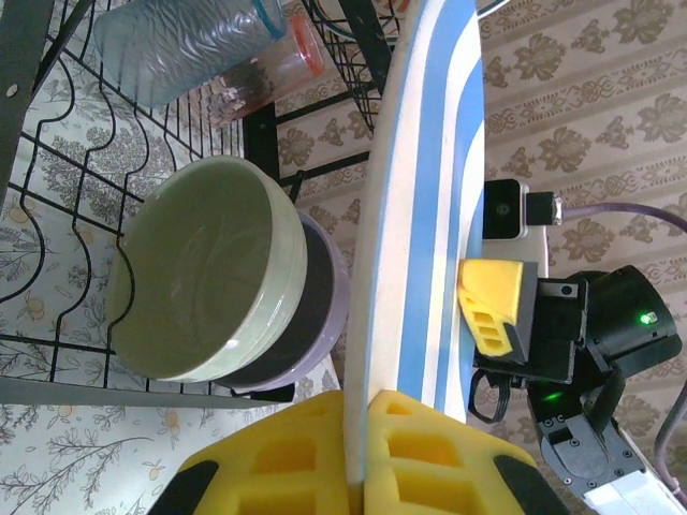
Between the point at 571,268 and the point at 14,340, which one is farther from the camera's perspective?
the point at 571,268

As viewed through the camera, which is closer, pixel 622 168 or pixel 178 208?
pixel 178 208

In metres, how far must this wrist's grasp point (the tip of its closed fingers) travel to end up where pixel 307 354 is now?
0.213

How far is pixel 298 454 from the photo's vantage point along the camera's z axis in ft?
0.235

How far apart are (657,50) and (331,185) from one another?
508 mm

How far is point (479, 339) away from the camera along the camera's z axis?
0.229 metres

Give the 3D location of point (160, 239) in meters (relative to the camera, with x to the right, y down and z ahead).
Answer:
(-0.143, -0.014, 0.319)

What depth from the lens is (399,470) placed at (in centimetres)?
6.0

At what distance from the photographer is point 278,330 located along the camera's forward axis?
10.31 inches

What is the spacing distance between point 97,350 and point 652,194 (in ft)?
2.315

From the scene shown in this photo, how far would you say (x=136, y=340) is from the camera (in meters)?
0.285

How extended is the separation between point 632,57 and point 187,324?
2.219 ft

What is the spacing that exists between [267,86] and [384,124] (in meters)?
0.412

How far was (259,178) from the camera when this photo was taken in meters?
0.266

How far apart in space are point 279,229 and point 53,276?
6.53 inches

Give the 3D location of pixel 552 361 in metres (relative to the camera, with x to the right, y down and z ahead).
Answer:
(0.117, 0.059, 0.238)

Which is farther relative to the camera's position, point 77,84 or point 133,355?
point 77,84

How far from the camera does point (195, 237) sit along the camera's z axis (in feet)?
1.054

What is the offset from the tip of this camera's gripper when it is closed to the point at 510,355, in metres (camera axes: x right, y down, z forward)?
(0.088, 0.020, 0.137)

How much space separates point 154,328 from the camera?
29.5cm

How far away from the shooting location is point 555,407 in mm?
317

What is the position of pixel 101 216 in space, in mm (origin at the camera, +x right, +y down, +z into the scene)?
(-196, -33, 330)

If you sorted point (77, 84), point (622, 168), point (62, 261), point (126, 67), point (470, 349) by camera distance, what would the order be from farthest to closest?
point (622, 168) → point (126, 67) → point (77, 84) → point (62, 261) → point (470, 349)

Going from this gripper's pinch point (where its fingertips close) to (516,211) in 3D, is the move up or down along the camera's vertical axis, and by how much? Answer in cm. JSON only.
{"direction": "up", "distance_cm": 6.5}

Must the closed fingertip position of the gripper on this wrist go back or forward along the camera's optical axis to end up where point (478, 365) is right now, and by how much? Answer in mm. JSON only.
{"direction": "forward", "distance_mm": 158}

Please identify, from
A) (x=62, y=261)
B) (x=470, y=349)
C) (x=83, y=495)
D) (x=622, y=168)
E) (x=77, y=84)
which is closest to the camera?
(x=470, y=349)

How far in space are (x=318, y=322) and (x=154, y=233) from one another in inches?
5.62
